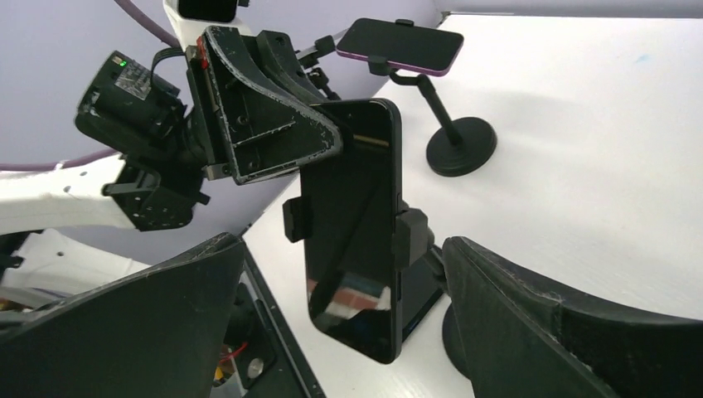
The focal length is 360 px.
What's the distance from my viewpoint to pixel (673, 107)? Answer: 423 mm
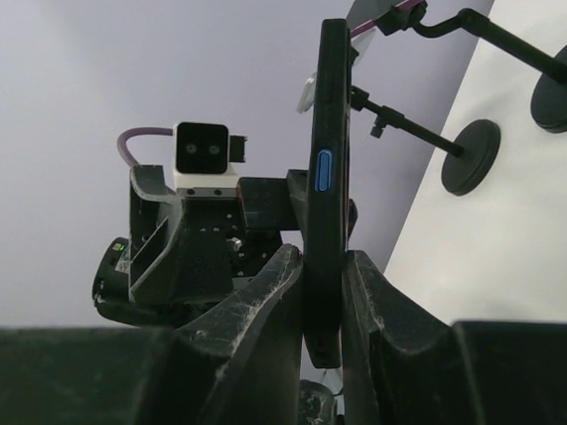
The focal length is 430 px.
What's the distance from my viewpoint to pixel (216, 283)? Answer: 278 mm
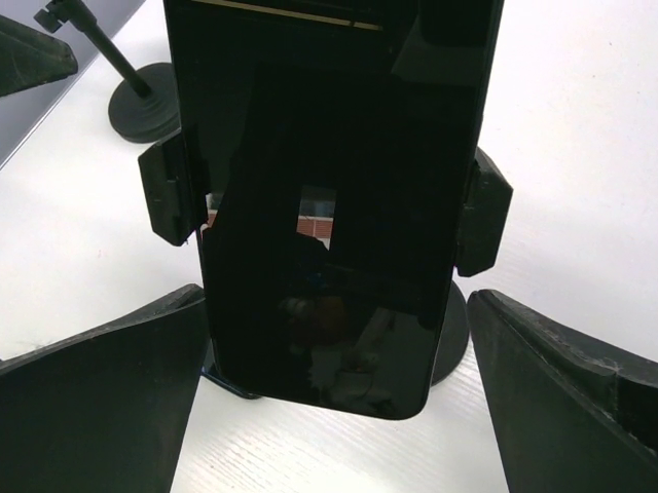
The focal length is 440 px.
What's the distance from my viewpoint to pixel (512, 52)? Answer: 459 mm
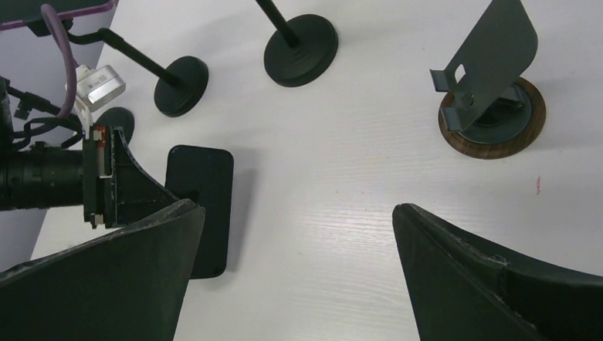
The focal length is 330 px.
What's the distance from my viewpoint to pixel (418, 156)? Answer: 353 mm
